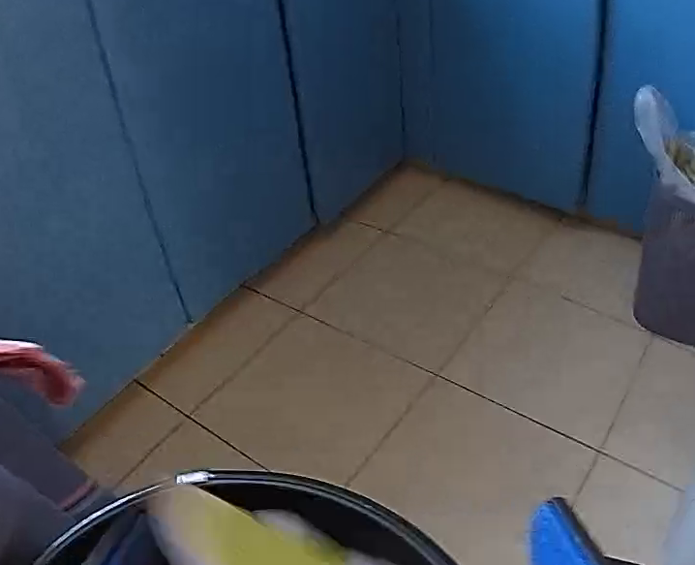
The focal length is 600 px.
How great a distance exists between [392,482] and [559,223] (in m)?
0.747

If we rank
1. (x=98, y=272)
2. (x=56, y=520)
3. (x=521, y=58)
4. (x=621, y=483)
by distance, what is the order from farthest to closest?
(x=521, y=58), (x=98, y=272), (x=621, y=483), (x=56, y=520)

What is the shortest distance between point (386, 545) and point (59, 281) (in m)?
0.731

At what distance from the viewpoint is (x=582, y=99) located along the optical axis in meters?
1.085

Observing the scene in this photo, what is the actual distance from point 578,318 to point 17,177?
955 millimetres

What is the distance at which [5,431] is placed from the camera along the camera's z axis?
34.7cm

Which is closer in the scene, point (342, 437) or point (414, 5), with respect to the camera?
point (342, 437)

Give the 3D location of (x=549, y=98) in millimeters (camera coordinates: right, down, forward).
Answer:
(408, -383, 1129)

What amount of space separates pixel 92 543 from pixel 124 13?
72.8cm

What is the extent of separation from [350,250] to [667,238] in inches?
25.08

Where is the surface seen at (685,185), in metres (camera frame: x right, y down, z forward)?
(0.527, -0.165, 0.819)

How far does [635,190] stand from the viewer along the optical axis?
112.4 cm

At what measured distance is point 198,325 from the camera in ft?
3.679

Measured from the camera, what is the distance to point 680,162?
88.1 cm

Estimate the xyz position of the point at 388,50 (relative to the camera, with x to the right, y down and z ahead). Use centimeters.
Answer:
(9.0, -51.6, 125.2)

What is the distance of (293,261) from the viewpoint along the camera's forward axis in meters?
1.241

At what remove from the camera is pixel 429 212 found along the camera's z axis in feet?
4.398

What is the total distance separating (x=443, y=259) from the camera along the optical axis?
3.974ft

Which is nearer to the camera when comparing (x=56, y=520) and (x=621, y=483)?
(x=56, y=520)

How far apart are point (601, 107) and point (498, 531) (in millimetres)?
817

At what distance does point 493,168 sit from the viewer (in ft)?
4.341

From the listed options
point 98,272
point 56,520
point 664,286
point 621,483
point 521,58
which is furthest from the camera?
point 521,58

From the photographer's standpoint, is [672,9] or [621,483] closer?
[621,483]
